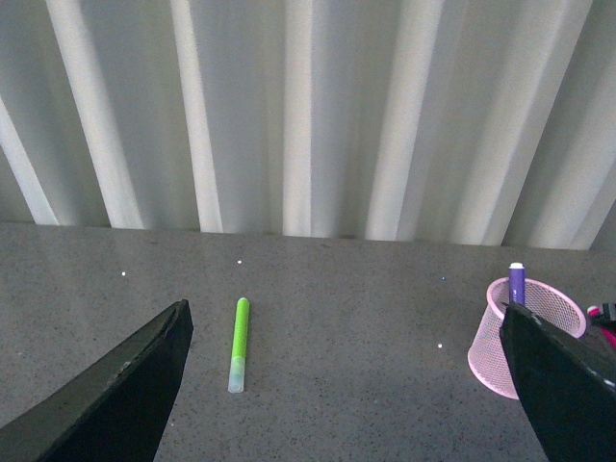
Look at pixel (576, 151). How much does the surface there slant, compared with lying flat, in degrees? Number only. 87
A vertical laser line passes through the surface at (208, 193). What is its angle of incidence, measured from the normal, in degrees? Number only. 83
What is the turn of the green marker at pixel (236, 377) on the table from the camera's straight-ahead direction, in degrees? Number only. 6
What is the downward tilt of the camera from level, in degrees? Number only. 30
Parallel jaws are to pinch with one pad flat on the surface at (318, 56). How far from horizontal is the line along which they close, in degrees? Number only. 2
